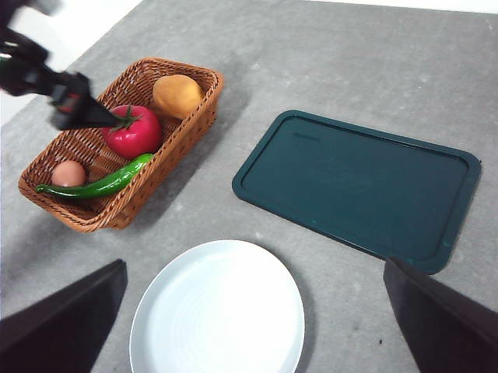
### vertical offset, wrist-cam image, gripper line to the plate at pixel (220, 311)
I need it in cm. Roughly is fine. Use signs: + is up.
-19

### Relative to where the hand is now, is the plate at pixel (220, 311) left or right?
left

### Compute the distance along the gripper's forward axis from the finger tips to the green pepper. I need it in cm. Roughly is fine.
35

### How far must the jaws travel forward to reach the level of the tomato in cm? Roughly is fine.
37

### Along the approach direction, how far is the plate at pixel (220, 311) past the fingertips in cm? Roughly is fine.
20

